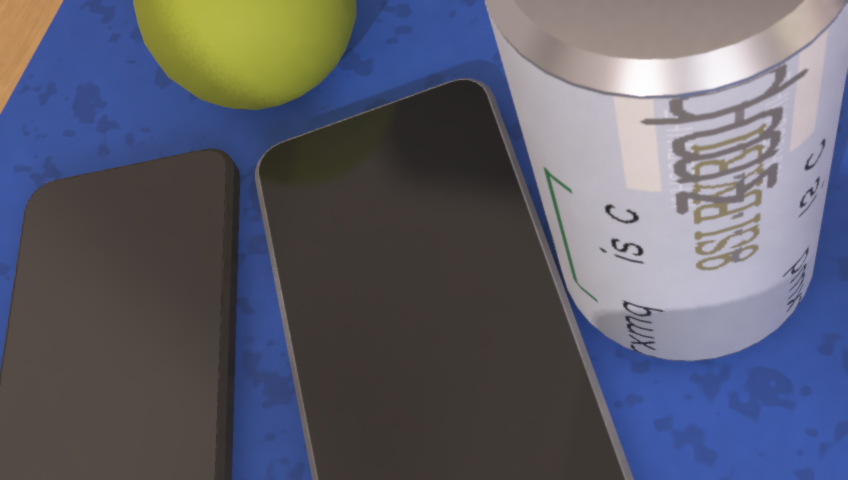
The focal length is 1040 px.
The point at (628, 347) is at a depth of 267 millimetres.
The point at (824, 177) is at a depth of 217 millimetres.
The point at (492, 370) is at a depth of 271 millimetres.
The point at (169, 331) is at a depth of 301 millimetres.
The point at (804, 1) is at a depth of 165 millimetres.
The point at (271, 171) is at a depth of 320 millimetres.
